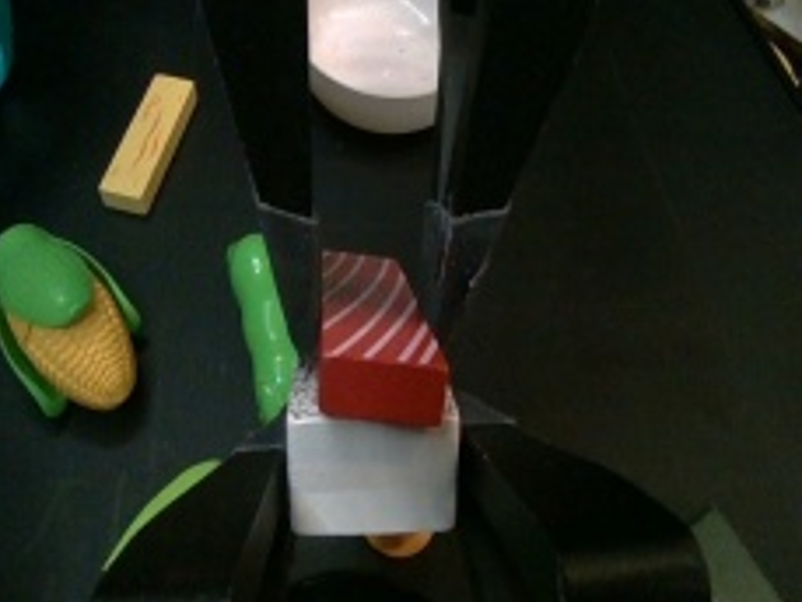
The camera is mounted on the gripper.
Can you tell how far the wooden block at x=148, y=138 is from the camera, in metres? approximately 0.302 m
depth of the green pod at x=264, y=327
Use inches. approximately 9.2 in
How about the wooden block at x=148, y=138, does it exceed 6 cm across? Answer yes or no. no
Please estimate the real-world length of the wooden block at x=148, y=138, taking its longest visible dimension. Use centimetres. approximately 7.7 cm
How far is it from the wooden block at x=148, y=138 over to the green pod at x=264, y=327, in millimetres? approximately 129 mm
